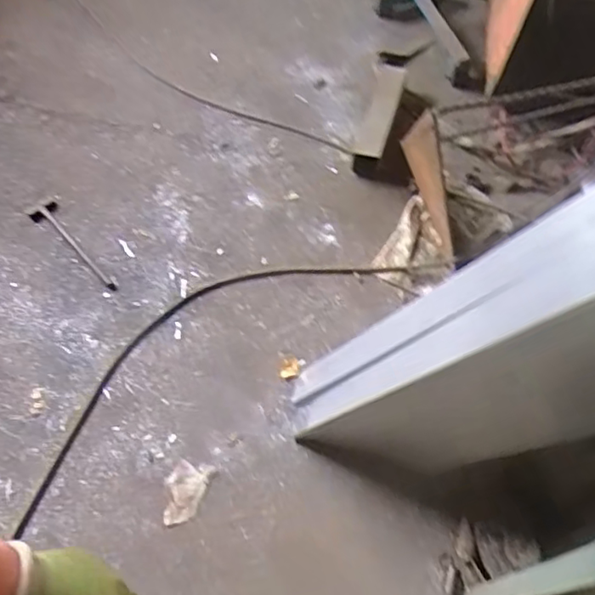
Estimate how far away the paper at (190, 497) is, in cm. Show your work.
Endpoints: (201, 464), (169, 526)
True span ≈ 16.2 cm
Span in the image = √((201 − 169)² + (526 − 464)²) = 70 px
Focal length ≈ 620 px
Distance = focal length × true span / span in the image = 620 × 16.2 / 70 = 143.5 cm
